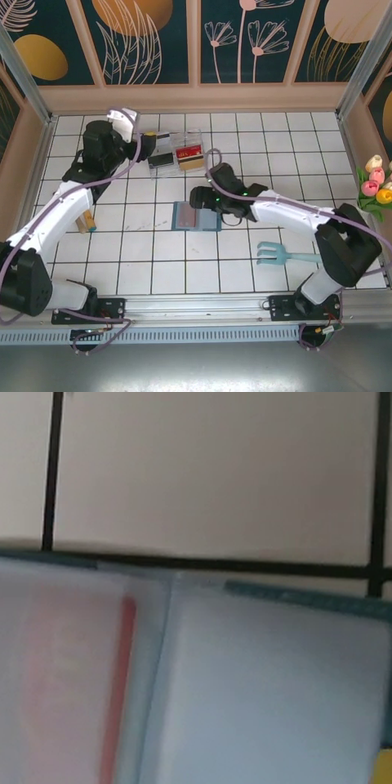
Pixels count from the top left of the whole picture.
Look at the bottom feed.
Input: is the camera less than 40 cm away from the card holder at column 188, row 742
Output: Yes.
Input: Compare the depth of point column 64, row 505 and point column 281, row 592. Which is farther?
Output: Point column 64, row 505.
Input: How far does the camera sit from point column 220, row 502?
Output: About 17.6 cm.
Input: I want to know how far point column 11, row 683 is from the camera.
Output: 18.1 cm.
Input: I want to know how far the reddish card at column 47, row 742 is from the camera.
Output: Roughly 17.7 cm.
Input: Which has the larger distance to the camera, point column 141, row 497 or point column 318, row 614?
Output: I think point column 141, row 497.
